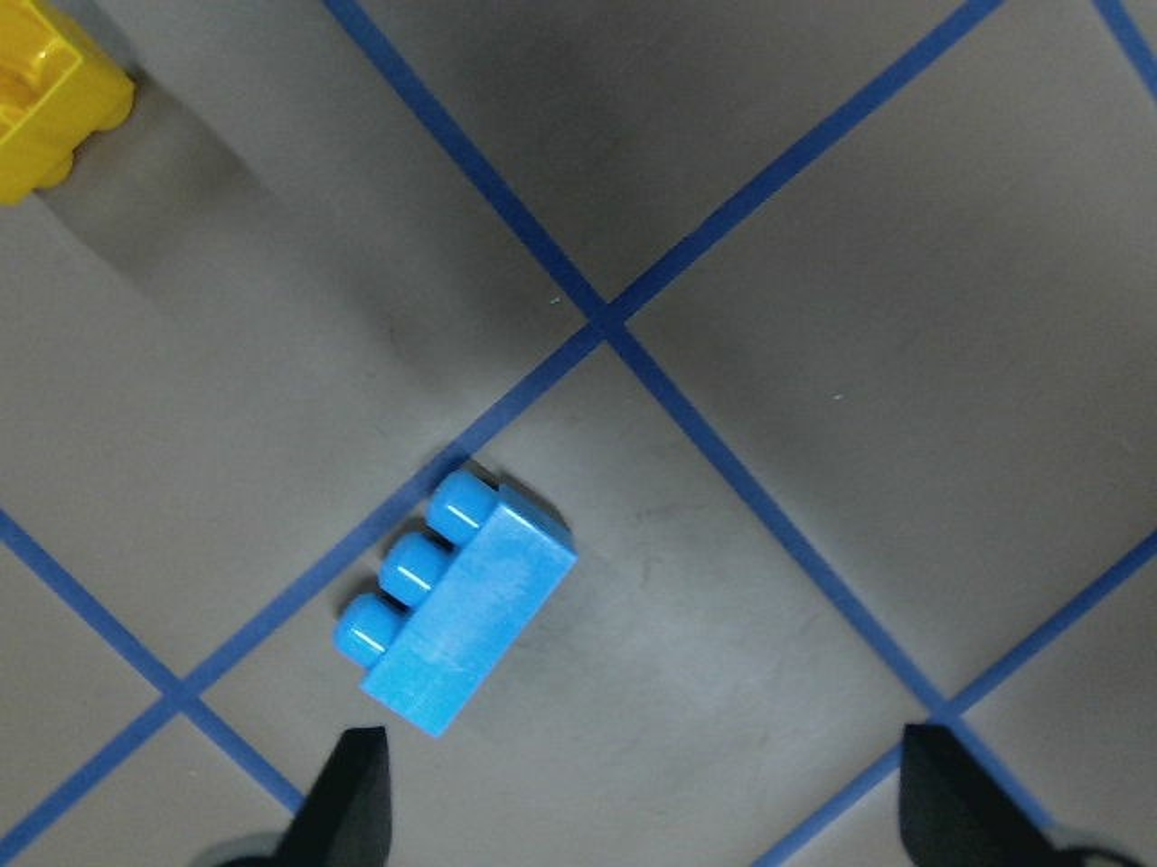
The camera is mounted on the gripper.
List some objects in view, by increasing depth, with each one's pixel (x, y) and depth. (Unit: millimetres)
- yellow toy block: [58, 87]; 260 mm
- blue toy block: [449, 613]; 320 mm

